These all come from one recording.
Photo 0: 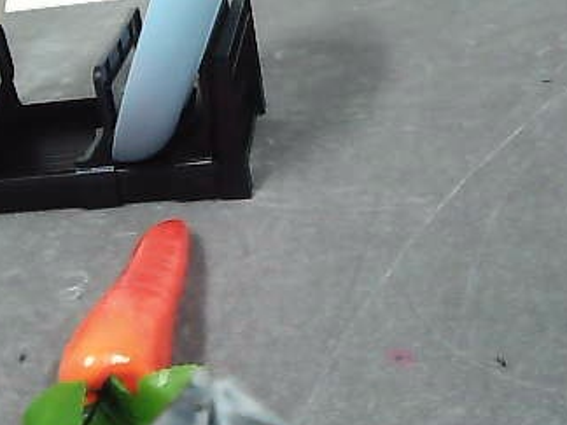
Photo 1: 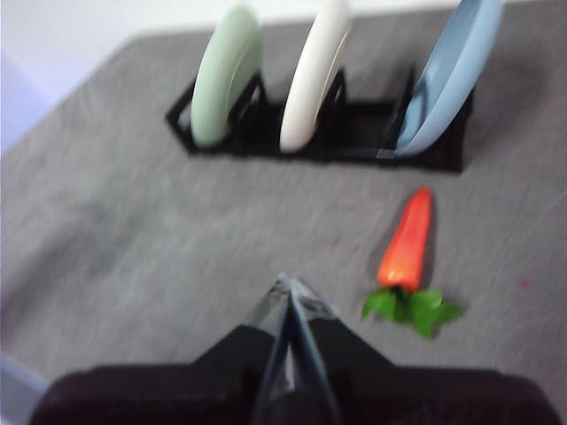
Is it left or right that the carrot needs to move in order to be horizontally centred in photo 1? left
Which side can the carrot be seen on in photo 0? left
